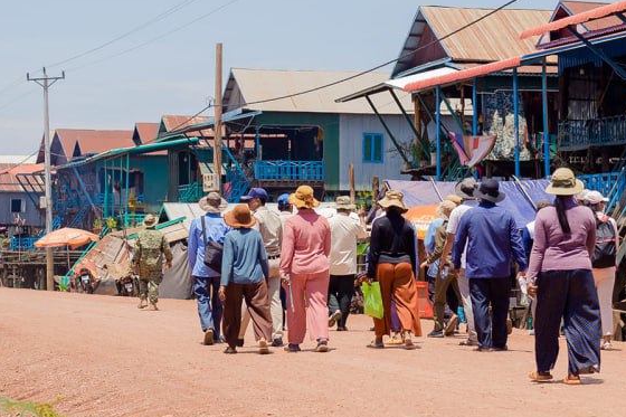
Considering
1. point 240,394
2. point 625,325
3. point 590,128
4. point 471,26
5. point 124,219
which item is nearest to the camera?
point 240,394

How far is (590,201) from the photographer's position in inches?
658

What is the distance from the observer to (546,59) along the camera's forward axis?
3378cm

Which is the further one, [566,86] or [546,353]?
[566,86]

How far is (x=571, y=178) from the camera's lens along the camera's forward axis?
1324cm

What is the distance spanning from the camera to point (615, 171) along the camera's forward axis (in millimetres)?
32952

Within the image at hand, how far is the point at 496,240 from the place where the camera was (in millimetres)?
16021

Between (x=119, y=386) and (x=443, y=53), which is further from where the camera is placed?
(x=443, y=53)

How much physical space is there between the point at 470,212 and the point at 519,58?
17077mm

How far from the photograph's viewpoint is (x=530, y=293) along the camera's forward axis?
1922 centimetres

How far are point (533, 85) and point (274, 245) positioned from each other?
19.8 meters

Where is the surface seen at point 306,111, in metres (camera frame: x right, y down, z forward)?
(-0.21, -3.35, 51.32)

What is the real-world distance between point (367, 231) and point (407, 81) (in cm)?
1412

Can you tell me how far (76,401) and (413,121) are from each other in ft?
98.4

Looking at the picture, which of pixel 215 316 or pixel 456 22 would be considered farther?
pixel 456 22

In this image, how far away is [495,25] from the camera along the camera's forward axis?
44.0 m

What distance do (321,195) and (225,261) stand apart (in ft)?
106

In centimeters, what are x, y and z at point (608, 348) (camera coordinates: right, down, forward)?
(352, 166, 1777)

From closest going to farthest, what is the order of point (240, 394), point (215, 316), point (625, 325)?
point (240, 394), point (215, 316), point (625, 325)

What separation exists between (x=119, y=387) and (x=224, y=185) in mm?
37703

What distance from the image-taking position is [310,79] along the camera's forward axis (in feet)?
178

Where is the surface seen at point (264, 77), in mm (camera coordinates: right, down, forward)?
(-1757, -4731, 53939)

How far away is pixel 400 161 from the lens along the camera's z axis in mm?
51312
